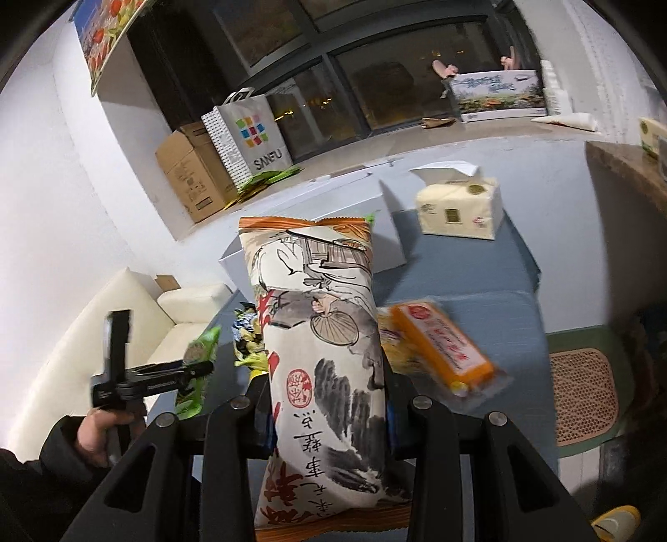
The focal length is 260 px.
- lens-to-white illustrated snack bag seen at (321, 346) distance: 8.6 cm
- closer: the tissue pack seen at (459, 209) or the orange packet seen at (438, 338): the orange packet
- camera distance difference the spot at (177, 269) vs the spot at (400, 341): 82.7 cm
